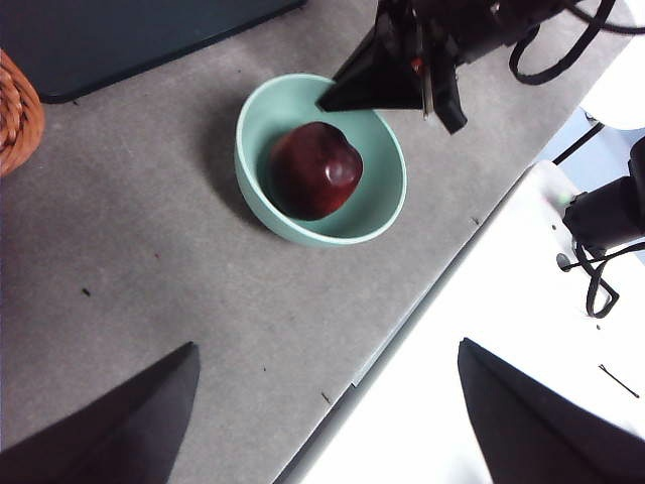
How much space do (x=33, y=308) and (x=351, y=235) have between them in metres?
0.186

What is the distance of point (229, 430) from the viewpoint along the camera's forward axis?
26.9 cm

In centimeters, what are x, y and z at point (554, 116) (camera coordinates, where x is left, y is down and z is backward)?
(-26.7, -15.0, -54.6)

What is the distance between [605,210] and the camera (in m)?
0.436

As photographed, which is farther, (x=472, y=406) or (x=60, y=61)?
(x=60, y=61)

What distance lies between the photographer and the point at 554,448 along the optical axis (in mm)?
77

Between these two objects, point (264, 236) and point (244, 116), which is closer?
point (244, 116)

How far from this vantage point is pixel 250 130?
0.987ft

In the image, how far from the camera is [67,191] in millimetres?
270

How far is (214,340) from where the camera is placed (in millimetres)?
282

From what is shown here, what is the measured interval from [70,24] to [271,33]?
0.151 m

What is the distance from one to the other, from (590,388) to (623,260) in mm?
168

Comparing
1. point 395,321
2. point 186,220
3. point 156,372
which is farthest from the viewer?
point 395,321

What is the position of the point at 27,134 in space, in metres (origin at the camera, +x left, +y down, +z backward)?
(0.140, -0.050, -0.212)

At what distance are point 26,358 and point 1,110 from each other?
0.404 ft

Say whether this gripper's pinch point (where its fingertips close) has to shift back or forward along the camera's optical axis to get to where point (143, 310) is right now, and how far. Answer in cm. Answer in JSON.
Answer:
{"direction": "forward", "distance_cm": 14.5}

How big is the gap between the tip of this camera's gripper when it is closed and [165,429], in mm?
45

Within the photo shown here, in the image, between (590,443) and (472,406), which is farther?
(472,406)

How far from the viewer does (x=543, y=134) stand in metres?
0.524

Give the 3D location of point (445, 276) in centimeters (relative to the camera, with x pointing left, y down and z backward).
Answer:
(-9.9, 2.9, -38.9)

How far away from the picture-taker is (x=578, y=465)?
0.234 ft

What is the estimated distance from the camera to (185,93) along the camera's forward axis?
1.076 ft

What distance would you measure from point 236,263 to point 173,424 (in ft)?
0.665

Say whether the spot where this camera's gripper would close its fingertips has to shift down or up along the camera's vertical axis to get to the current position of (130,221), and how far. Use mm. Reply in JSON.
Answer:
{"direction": "up", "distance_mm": 43}

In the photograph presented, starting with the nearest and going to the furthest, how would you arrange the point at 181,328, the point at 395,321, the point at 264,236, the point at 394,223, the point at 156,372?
the point at 156,372 → the point at 181,328 → the point at 264,236 → the point at 395,321 → the point at 394,223

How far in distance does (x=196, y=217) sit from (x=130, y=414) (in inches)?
8.89

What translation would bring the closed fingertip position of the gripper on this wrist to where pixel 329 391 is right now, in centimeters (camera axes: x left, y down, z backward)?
(0.2, 7.0, -18.2)
